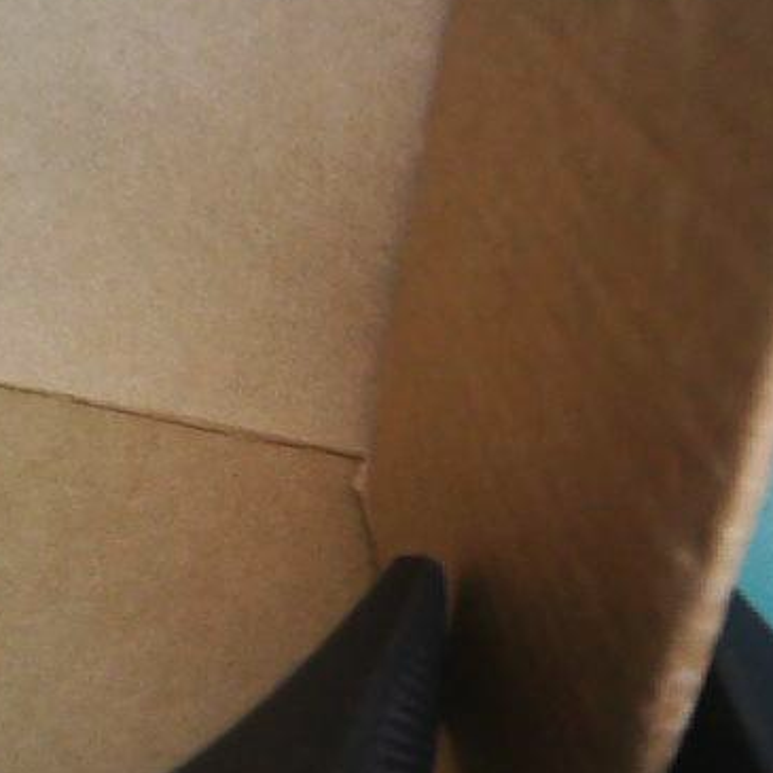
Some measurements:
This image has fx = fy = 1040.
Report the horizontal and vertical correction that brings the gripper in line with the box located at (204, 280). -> left: 2.4 in, up: 0.9 in
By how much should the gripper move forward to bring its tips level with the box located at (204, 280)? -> 2.8 in
